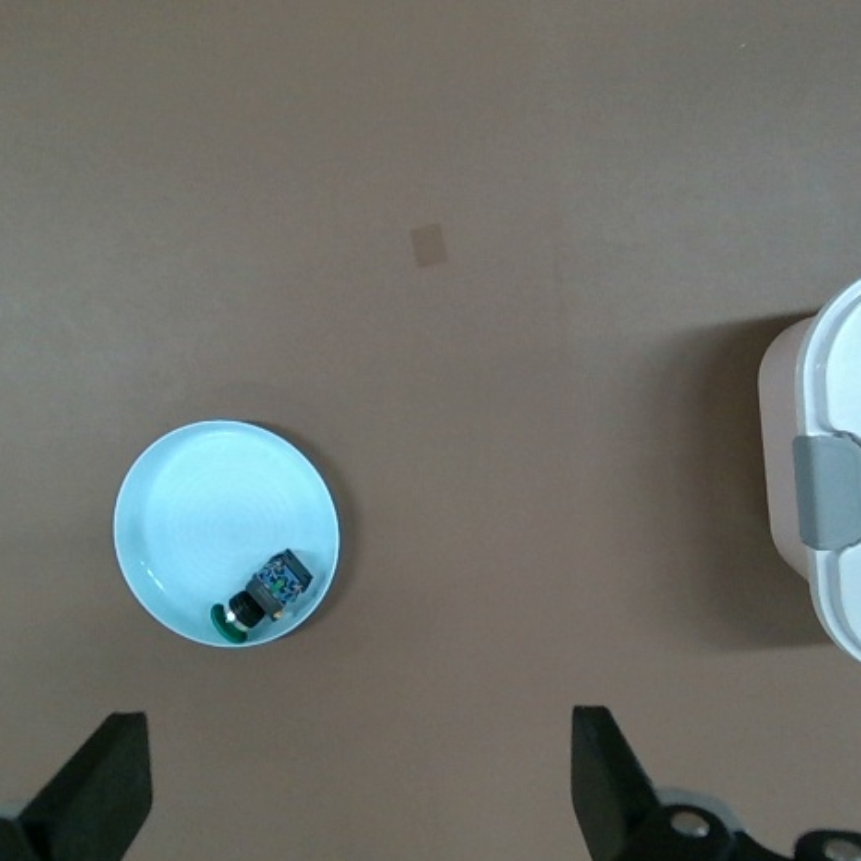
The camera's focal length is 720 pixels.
> What is the remaining forward travel for the fingers to reach the white plate at x=222, y=494, in cm? No need to be exact. Format: JSON
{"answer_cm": 42}
> In the left-right direction, how far is the white plate at x=222, y=494 from the fingers, in cm? No need to be exact. Format: JSON Use signs: + is right.
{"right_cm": -14}
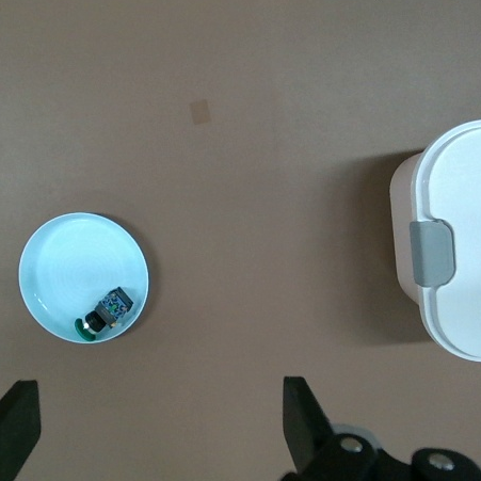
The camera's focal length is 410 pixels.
> What is the remaining forward travel for the fingers to reach the white plate at x=81, y=256, in cm? No need to be exact. Format: JSON
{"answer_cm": 42}
> In the left-right direction, how far is the white plate at x=81, y=256 from the fingers, in cm? No need to be exact. Format: JSON Use signs: + is right.
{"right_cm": -14}
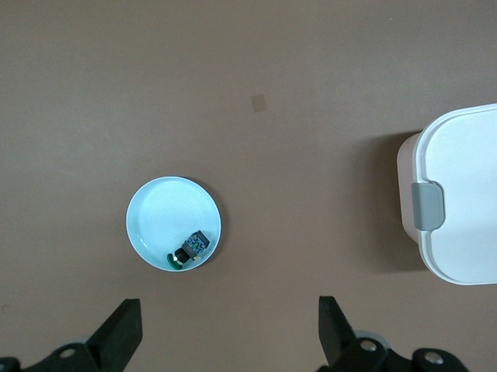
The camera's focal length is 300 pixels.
> What is the remaining forward travel for the fingers to reach the white plate at x=172, y=207, in cm? No need to be exact. Format: JSON
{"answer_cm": 42}
> In the left-right direction, how far is the white plate at x=172, y=207 from the fingers, in cm? No need to be exact. Format: JSON Use signs: + is right.
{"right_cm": -14}
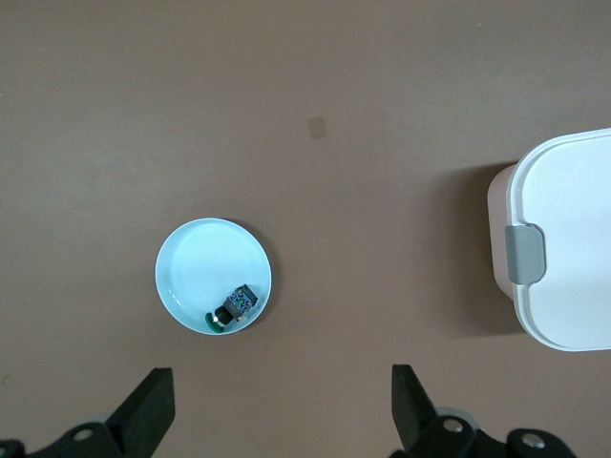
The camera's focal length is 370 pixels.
> What is the remaining forward travel for the fingers to reach the white plate at x=211, y=255, in cm? No need to be exact. Format: JSON
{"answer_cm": 42}
> In the left-right direction, how far is the white plate at x=211, y=255 from the fingers, in cm? No need to be exact. Format: JSON Use signs: + is right.
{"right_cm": -14}
